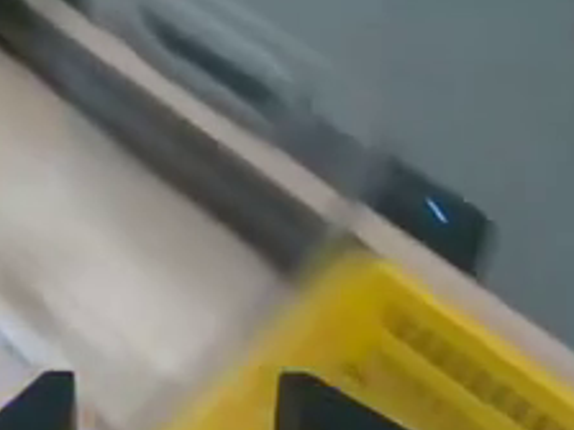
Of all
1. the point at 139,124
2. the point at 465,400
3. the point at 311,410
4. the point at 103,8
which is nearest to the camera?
the point at 311,410

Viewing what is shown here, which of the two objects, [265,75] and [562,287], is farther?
[562,287]

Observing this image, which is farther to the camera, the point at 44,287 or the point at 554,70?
the point at 554,70

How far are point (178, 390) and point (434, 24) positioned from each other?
1.487 meters

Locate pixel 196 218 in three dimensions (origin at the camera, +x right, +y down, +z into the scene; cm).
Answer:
(-3.9, 0.2, 34.9)

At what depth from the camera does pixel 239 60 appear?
322 mm

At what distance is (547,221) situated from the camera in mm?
1447

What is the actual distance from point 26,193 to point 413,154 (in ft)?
3.944

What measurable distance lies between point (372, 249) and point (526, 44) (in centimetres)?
146.0

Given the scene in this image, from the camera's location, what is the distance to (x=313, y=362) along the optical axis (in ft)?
0.942

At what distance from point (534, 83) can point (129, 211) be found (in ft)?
4.527

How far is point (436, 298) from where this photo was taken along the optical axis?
10.82 inches

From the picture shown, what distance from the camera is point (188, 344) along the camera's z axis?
31.6 centimetres

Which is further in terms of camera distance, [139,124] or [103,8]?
[103,8]

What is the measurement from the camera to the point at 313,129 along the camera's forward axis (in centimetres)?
32.6

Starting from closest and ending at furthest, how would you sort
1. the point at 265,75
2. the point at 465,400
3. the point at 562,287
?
the point at 465,400 → the point at 265,75 → the point at 562,287

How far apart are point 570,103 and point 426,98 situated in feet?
0.782

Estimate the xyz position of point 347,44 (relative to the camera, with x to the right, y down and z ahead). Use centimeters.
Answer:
(10.2, -32.0, 165.7)

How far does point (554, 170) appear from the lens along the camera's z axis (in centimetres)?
150.7

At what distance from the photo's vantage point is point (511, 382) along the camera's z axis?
26.9 cm

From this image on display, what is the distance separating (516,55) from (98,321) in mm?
1457

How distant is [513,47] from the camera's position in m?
1.670

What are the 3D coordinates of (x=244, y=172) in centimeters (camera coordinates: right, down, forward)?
(-1.9, -1.7, 34.5)
